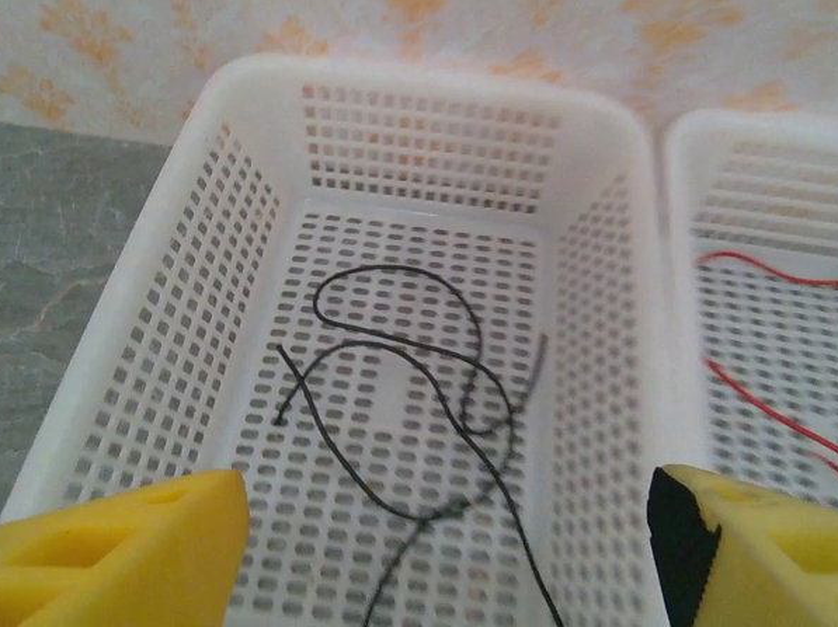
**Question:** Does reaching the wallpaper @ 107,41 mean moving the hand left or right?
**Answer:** Left

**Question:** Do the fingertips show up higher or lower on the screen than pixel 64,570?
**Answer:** Higher

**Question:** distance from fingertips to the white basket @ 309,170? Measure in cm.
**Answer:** Roughly 33.3 cm

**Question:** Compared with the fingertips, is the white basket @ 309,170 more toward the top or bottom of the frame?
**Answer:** Top

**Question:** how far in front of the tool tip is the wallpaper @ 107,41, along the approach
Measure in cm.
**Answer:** Roughly 32.2 cm

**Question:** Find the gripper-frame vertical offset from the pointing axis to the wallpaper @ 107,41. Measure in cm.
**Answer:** Up: 6.4 cm

